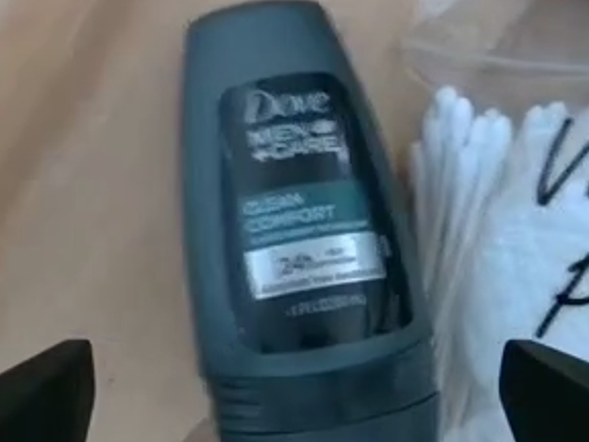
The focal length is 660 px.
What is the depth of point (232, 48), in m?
0.128
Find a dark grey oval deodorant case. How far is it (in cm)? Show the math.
Position in the image: (303, 275)
Endpoints: (193, 308), (414, 264)
Size in the image = √((414 − 193)² + (308 − 264)²) = 225 px
Physical size ≈ 4.2 cm
Depth = focal length × physical size / size in the image = 660 × 4.2 / 225 = 12.3 cm
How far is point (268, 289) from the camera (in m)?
0.118
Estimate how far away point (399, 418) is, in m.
0.119
